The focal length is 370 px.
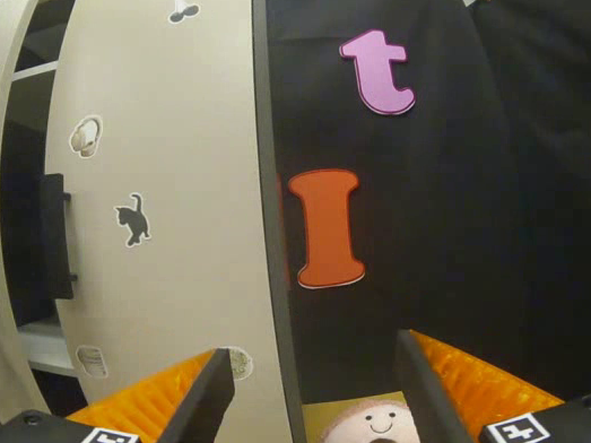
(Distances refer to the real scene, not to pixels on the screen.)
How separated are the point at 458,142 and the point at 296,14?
601mm

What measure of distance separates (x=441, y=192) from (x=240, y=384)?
0.729m

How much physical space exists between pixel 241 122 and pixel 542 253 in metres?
0.889

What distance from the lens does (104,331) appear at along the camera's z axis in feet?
1.151

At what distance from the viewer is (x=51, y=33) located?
45.2 cm

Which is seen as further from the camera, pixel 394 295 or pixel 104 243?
pixel 394 295

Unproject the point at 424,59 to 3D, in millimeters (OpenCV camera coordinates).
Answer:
(359, -504, 863)

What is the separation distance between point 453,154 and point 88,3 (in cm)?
88.6

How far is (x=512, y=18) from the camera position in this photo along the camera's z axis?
2.529 feet

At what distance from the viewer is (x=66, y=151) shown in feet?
1.129

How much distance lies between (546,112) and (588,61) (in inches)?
8.19

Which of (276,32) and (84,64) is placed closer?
(84,64)

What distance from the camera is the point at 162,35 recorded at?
35.0cm

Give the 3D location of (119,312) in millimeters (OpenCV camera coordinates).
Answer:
(-191, 116, 351)

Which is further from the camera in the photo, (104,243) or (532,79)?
(532,79)

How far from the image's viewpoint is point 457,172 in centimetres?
87.2

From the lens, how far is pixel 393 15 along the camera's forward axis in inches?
33.83

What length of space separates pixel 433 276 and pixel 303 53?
0.742 meters

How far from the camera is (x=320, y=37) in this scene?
2.782 feet

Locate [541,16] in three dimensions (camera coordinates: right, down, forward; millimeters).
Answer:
(686, -624, 670)

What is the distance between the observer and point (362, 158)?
860mm
